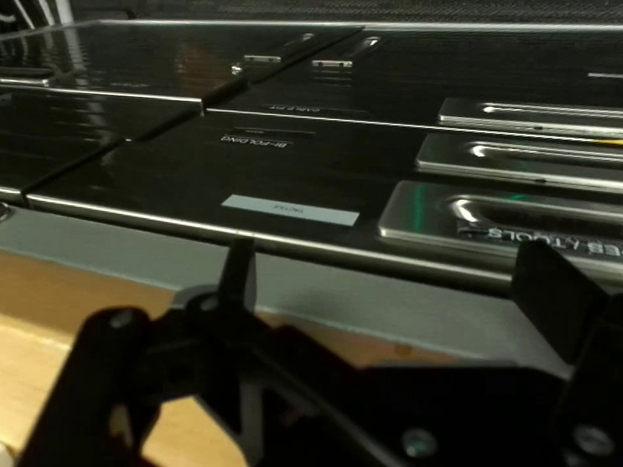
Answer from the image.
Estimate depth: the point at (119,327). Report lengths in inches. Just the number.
4.0

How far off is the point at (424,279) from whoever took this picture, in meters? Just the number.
0.181

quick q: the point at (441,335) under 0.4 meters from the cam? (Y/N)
Y

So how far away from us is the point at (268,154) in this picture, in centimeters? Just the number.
27.5

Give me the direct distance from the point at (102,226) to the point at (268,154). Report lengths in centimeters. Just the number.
10.1

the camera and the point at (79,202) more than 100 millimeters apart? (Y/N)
Y

